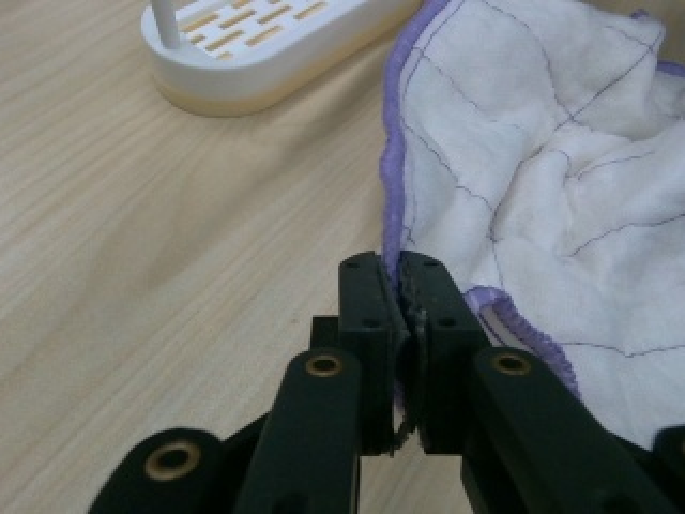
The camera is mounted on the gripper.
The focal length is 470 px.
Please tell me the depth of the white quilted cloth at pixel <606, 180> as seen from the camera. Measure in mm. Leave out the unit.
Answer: 186
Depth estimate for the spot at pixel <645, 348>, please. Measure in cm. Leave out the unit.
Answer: 15.5
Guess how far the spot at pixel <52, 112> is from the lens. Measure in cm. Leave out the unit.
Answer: 19.8
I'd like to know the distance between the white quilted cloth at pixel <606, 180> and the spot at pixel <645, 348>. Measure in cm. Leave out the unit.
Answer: 6.9
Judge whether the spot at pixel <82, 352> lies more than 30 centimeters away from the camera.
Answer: no
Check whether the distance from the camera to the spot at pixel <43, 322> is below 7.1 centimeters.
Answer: no
